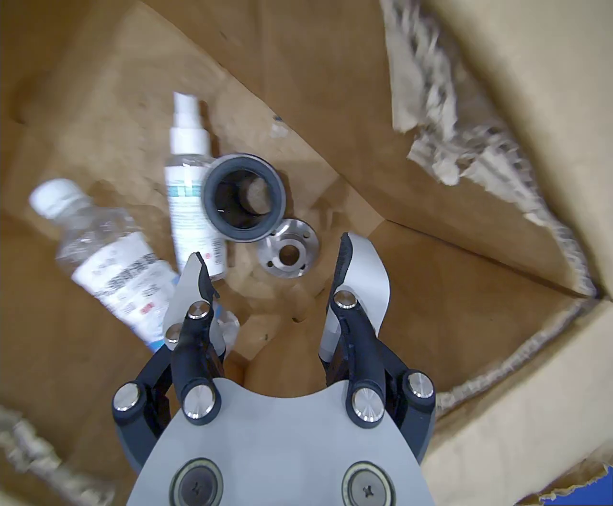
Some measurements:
The metal flange located at column 287, row 255 lies at a distance from pixel column 328, row 236 of about 4 centimeters.
When the white spray bottle located at column 191, row 181 and the metal flange located at column 287, row 255 are compared by distance to the camera, the closer is the white spray bottle.
Pixel column 303, row 408 lies at roughly 7 centimeters from the camera.
The estimated distance from pixel column 241, row 238 to the white spray bottle located at column 191, row 181 is 5 centimeters.
